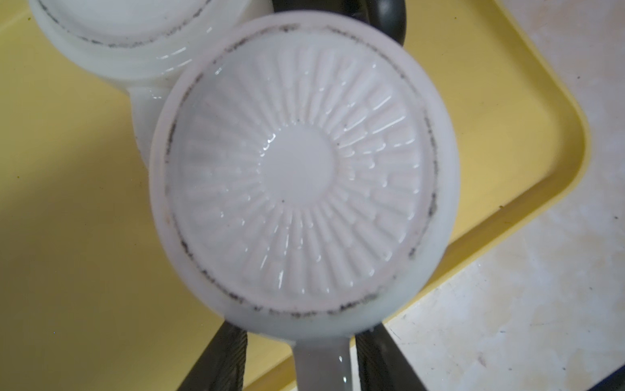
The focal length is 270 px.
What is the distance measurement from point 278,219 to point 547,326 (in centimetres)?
17.9

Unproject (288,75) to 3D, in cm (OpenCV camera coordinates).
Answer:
(-0.7, -3.0, 7.0)

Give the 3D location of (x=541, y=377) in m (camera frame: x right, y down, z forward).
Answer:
(0.126, 0.093, 0.164)

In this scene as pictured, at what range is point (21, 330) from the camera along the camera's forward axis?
0.152 meters

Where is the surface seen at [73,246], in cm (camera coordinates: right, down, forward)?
(-14.1, 2.8, 15.3)

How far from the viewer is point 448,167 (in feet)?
0.235

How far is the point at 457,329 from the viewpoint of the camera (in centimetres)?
16.2

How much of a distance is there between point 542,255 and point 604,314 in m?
0.044

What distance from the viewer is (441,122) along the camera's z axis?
0.236ft

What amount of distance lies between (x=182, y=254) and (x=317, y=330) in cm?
3.9

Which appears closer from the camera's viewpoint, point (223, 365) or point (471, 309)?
point (223, 365)

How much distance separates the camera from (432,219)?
0.071m

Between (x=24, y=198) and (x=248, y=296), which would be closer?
(x=248, y=296)

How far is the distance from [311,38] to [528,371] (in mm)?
200

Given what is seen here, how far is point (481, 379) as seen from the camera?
16.3cm

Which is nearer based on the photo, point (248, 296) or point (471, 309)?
point (248, 296)

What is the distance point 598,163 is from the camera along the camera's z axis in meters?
0.164

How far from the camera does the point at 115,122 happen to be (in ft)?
0.503

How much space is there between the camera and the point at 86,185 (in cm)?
15.3

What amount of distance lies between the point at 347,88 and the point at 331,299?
0.166ft

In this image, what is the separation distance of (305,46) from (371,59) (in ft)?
0.059
